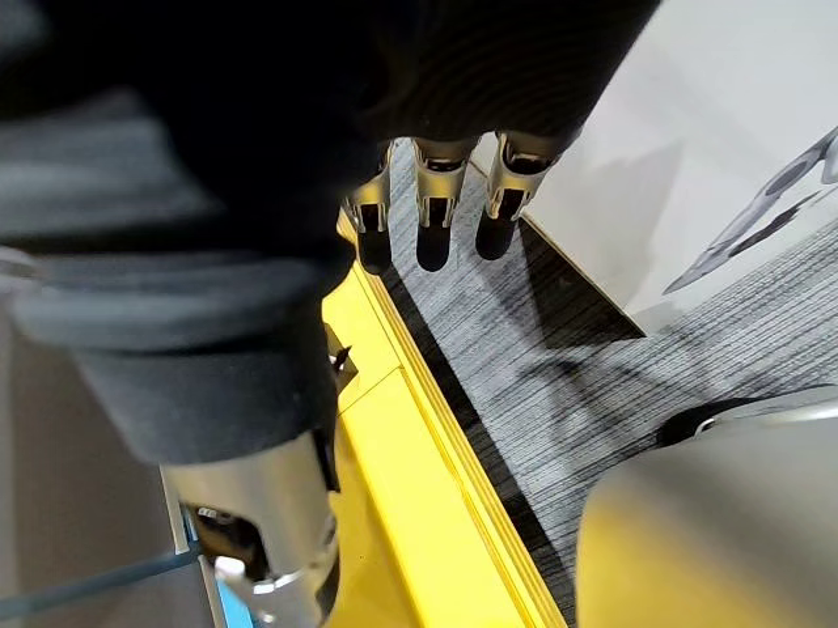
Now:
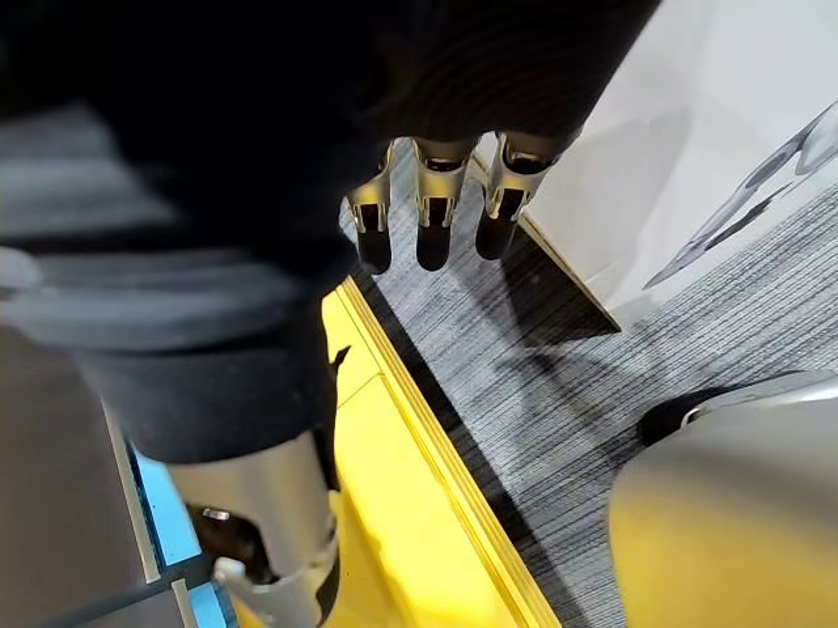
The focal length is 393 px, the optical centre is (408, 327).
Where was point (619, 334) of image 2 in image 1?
[644, 339]
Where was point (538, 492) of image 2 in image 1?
[553, 493]
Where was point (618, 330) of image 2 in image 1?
[642, 335]
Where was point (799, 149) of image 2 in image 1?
[822, 158]
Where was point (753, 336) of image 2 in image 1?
[782, 347]
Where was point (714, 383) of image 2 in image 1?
[738, 394]
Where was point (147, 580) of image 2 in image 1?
[176, 551]
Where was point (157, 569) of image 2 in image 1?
[186, 542]
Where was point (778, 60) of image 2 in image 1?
[785, 79]
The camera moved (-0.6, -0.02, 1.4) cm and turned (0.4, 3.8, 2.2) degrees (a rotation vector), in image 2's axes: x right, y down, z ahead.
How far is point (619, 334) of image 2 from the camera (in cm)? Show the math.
Match in image 1: (644, 339)
Lens distortion: small
Corrected for the turn = (644, 339) rotated by (-0.4, -3.8, -2.2) degrees = (610, 333)
Disparity in x = 610 - 619 = -9 px, too small to triangulate
Depth ≈ 51.9 cm
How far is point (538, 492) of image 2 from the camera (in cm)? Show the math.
Match in image 1: (553, 493)
Lens distortion: small
Corrected for the turn = (553, 493) rotated by (-0.4, -3.8, -2.2) degrees = (531, 487)
Disparity in x = 531 - 538 = -7 px, too small to triangulate
Depth ≈ 56.4 cm
